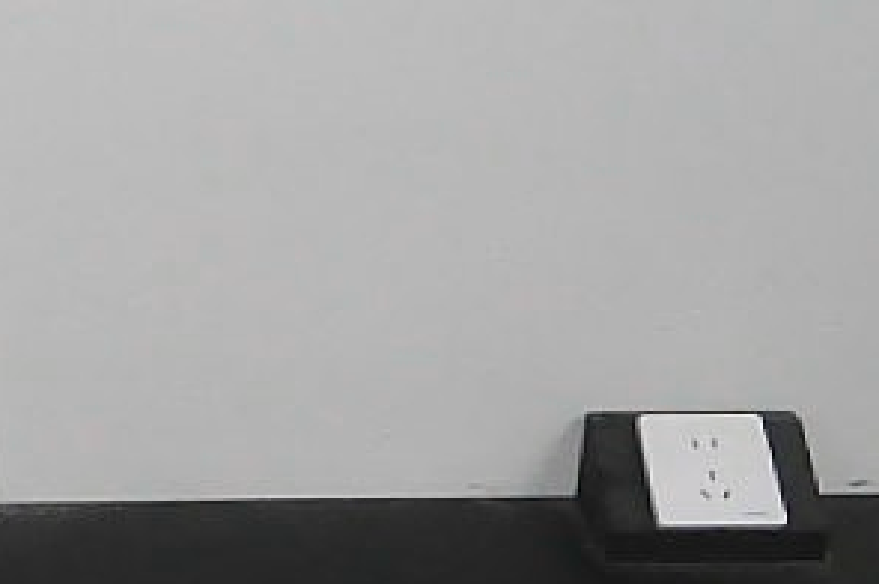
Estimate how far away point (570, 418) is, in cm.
102.4
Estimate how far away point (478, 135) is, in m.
0.944
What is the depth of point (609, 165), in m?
0.953
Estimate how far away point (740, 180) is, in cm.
96.5
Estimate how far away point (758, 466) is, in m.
0.992
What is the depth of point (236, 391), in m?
1.022
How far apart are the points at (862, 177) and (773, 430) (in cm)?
17.9
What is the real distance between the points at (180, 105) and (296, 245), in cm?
12.1
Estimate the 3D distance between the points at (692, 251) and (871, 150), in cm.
13.0
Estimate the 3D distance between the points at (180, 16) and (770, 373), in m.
0.477
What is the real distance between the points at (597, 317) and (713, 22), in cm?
20.4
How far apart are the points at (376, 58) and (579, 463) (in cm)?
32.2
